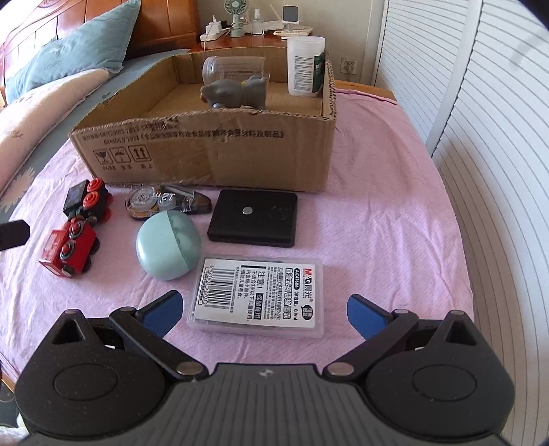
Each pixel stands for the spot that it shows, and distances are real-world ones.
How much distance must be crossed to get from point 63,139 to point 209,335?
69.9 centimetres

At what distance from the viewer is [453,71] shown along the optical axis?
36.1 centimetres

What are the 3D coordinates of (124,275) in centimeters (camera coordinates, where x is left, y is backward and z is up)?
(11.6, -18.4, -3.2)

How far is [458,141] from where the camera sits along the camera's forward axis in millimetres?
406

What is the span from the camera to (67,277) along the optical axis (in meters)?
0.18

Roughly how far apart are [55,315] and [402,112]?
0.50m

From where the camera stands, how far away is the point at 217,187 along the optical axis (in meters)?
0.23

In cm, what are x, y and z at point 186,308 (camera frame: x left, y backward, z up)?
(5.5, -16.7, -5.1)

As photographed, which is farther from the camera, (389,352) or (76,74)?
(76,74)

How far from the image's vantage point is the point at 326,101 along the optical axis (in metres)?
0.22

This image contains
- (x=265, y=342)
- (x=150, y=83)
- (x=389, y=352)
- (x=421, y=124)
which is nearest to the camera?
(x=389, y=352)

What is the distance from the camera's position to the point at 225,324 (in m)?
0.16

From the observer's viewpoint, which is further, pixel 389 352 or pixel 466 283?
pixel 466 283

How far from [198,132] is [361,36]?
1264 millimetres

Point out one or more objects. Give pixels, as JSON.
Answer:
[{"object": "clear lead-refill case", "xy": [257, 297]}]

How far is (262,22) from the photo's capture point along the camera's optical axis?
79.6 centimetres

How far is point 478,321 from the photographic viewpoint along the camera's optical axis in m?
0.32

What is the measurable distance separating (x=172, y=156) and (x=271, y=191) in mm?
91
